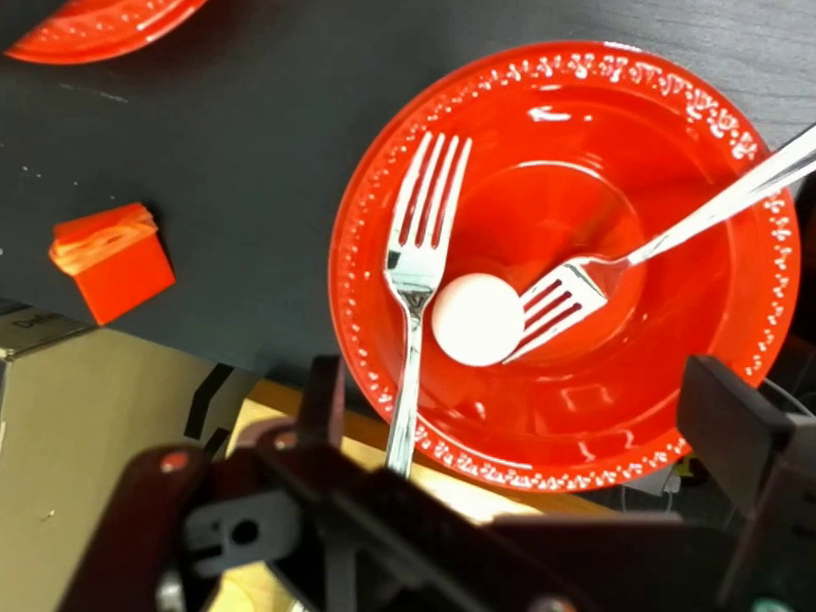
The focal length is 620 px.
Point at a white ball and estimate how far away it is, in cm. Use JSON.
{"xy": [479, 320], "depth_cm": 26.7}
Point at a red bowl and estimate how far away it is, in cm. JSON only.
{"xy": [660, 169], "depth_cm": 24.6}
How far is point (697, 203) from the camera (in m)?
0.242
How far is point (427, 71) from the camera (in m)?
0.269
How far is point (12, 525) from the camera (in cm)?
46.2
